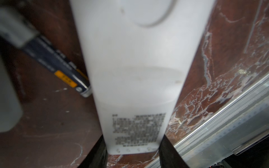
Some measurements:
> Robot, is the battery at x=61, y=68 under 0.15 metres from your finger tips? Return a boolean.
True
